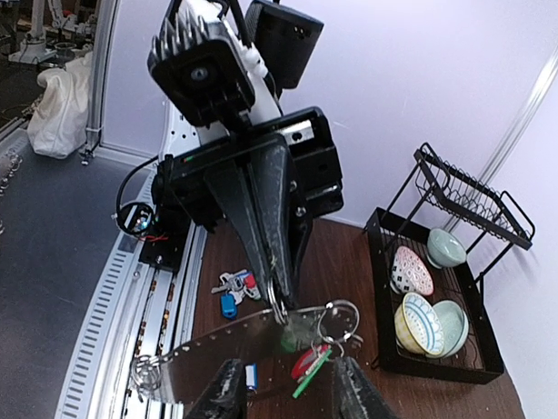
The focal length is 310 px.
Pixel 466,94 and pixel 283,239: which of them is farther from the lens?

pixel 466,94

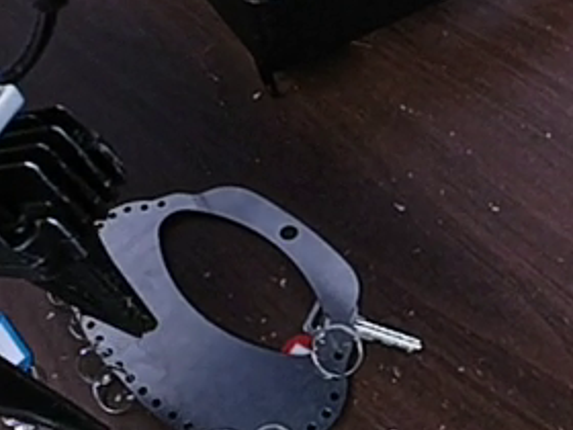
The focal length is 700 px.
Pixel 140,1 and pixel 265,373: which of them is farther from the lens?

pixel 140,1

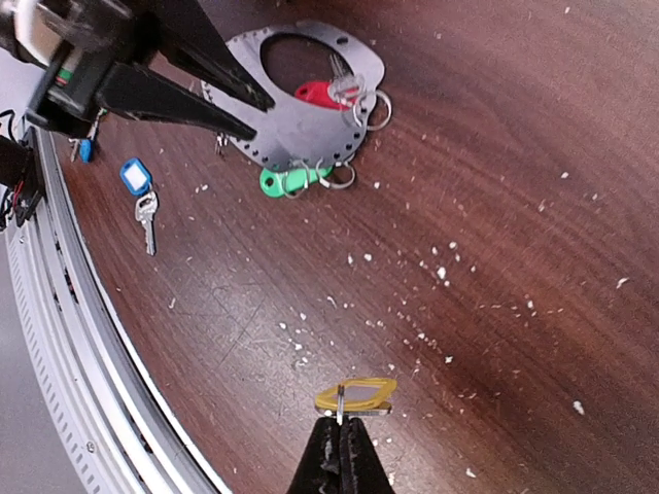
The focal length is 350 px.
Pixel 71,228 and pixel 209,466: which of them is farther from the lens?

pixel 71,228

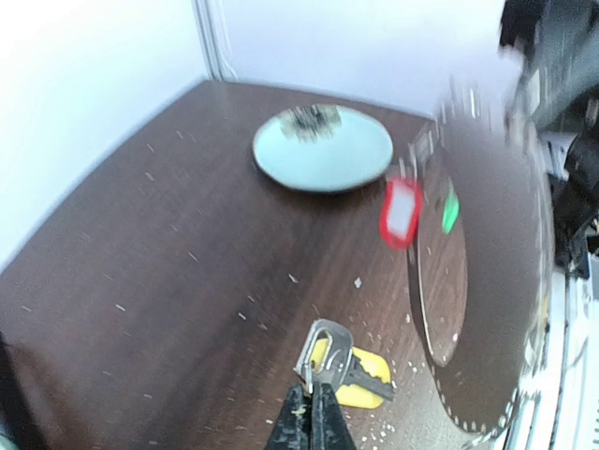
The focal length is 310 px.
Pixel 171,85 and pixel 308,226: which of them is farther from the lens?

pixel 171,85

